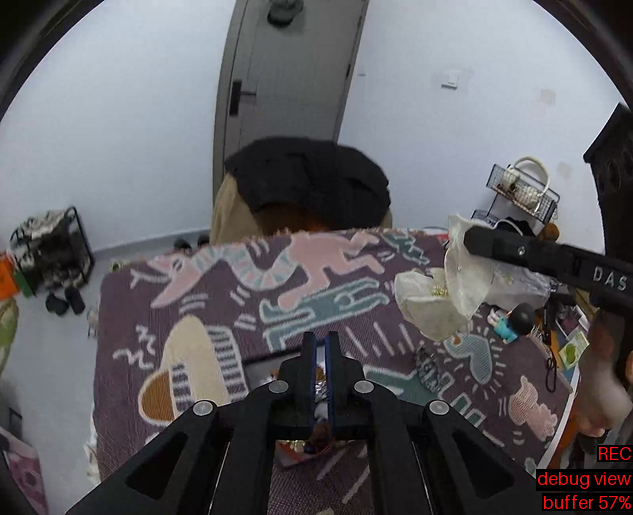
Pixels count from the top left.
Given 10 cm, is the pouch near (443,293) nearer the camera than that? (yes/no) No.
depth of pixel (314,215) Approx. 69.4 cm.
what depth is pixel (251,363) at Approx. 22.9 cm.
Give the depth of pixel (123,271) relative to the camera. Approx. 32.1 cm.
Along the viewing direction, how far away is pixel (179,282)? Approx. 35.3 cm.
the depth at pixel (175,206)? Approx. 141.3 cm.
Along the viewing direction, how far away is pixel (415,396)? Approx. 28.1 cm.
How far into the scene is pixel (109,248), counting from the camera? Approx. 127.9 cm.
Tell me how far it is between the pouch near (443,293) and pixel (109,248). Approx. 197.3 cm.
